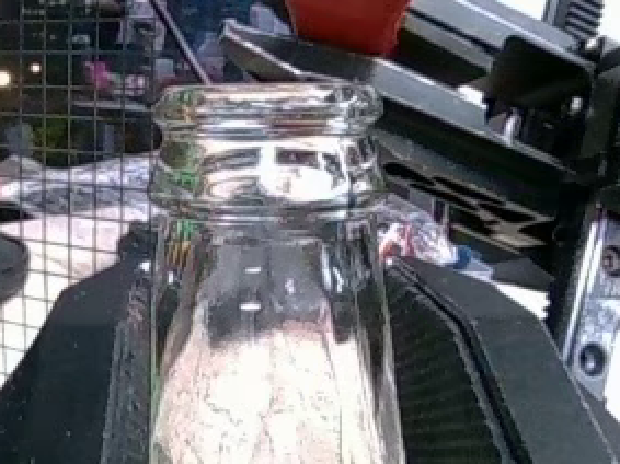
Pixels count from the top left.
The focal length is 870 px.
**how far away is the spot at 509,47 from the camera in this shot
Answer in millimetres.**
170 millimetres

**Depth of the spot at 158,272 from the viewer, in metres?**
0.11 metres

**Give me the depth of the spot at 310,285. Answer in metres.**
0.10 metres

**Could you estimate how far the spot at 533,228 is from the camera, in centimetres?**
17 centimetres

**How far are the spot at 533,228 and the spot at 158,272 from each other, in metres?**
0.09 metres

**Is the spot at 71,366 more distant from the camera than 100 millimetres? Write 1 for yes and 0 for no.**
0

